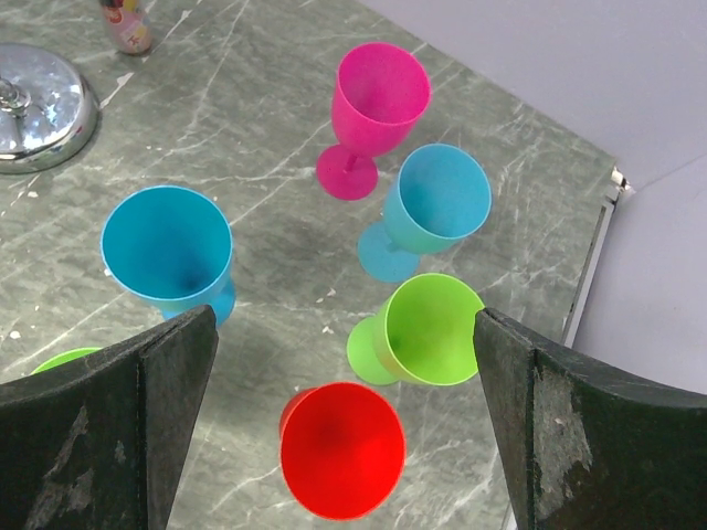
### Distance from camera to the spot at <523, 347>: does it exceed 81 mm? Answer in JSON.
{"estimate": true}

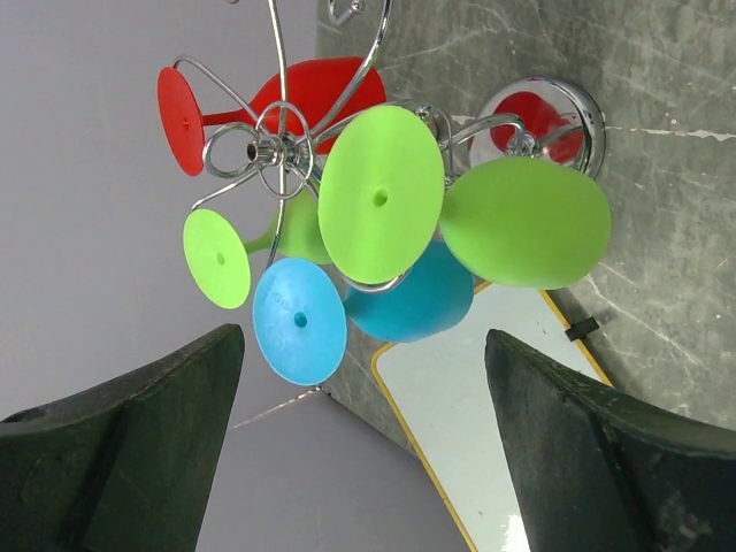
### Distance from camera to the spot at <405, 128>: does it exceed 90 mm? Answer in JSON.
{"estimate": true}

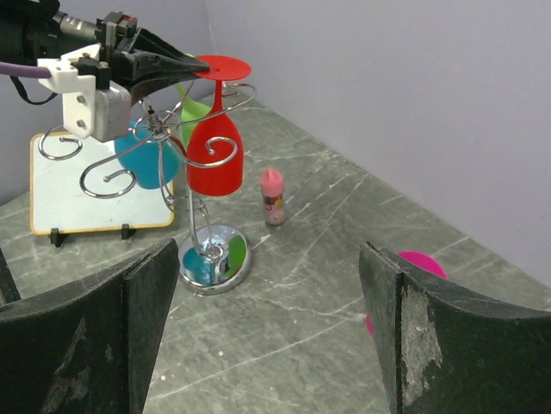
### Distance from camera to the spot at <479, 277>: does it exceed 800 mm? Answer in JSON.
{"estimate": false}

